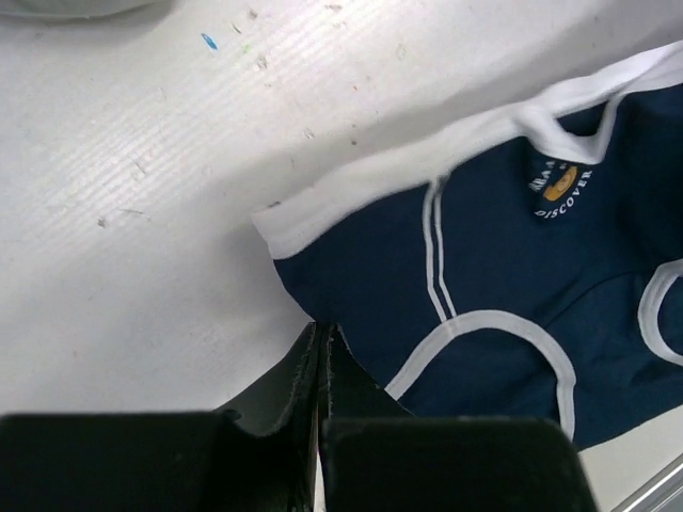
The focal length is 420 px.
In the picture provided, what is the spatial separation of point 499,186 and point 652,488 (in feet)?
0.79

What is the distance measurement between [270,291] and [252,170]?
0.05 meters

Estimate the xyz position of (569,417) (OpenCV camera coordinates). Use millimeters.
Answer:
(118, 84, 219)

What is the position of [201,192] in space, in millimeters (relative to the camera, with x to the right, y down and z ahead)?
(-57, -26, 161)

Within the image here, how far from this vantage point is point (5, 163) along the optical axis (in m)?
0.14

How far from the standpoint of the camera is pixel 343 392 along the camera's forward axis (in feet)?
0.28

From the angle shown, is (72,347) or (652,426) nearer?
(72,347)

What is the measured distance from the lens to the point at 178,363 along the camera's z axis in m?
0.18

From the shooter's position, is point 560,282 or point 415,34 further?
point 560,282

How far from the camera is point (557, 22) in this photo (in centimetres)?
17.5

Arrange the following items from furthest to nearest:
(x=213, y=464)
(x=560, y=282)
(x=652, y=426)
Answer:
(x=652, y=426), (x=560, y=282), (x=213, y=464)

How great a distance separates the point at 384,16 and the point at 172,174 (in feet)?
0.33

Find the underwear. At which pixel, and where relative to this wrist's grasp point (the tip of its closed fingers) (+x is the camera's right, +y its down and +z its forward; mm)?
[502, 245], offset (77, -30, 38)

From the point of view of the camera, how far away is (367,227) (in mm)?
167

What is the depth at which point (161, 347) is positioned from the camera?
6.83 inches

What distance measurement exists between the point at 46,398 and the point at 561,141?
23.7cm

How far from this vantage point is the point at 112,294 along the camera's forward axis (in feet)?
0.54

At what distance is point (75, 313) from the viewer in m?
0.16
